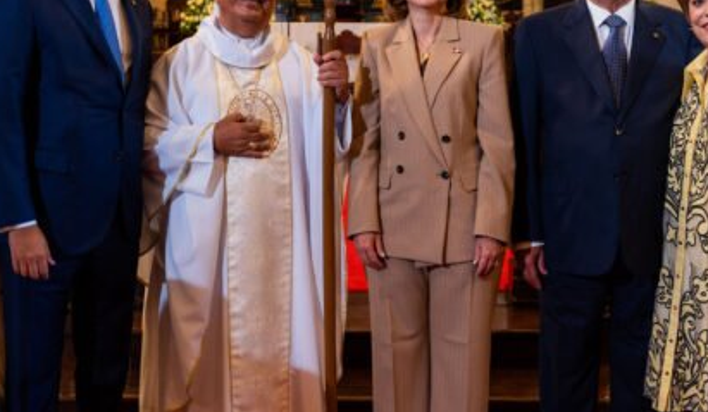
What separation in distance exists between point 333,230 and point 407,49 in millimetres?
573

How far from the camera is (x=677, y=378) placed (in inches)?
93.5

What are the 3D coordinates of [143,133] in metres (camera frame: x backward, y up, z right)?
(-2.43, 0.21, -0.61)

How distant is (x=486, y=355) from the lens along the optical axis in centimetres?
247

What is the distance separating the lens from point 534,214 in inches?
98.8

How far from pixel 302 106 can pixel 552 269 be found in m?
0.89

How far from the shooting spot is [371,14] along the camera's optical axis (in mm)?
14087

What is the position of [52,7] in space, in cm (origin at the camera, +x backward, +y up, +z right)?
(-221, 53, -80)

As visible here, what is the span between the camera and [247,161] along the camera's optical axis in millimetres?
2503

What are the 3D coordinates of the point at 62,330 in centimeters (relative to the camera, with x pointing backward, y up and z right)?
(-240, -35, -82)

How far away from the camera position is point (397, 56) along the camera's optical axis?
241 cm

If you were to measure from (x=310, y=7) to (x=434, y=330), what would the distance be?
40.6 feet

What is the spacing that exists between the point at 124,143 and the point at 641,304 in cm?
156

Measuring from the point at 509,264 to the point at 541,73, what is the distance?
2.40m

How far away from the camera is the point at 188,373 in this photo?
2.52 m

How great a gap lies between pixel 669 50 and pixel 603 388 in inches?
59.2

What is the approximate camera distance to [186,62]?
248cm

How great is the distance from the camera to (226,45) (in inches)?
96.2
